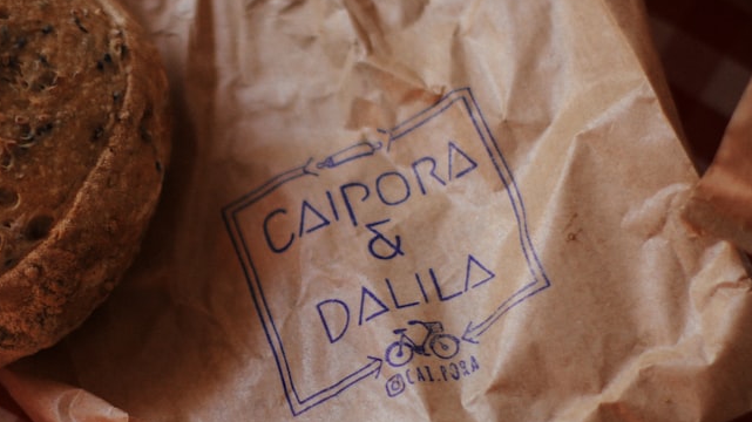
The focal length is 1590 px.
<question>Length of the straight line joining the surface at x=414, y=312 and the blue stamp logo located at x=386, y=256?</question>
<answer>about 0.8 inches</answer>
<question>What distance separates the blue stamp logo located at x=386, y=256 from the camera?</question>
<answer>about 18.9 inches</answer>
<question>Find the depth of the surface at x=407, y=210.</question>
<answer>about 19.0 inches</answer>
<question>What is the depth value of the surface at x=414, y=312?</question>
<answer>about 18.7 inches</answer>
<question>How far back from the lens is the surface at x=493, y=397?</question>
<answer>about 18.0 inches</answer>
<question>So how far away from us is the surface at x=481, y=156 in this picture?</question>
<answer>about 18.9 inches</answer>
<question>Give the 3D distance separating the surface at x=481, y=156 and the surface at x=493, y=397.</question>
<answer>about 2.9 inches</answer>
